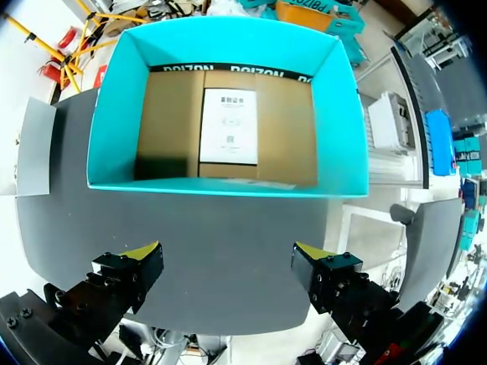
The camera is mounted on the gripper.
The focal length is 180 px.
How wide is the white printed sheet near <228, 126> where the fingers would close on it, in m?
roughly 0.111 m

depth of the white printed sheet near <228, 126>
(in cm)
roughly 34.6 cm

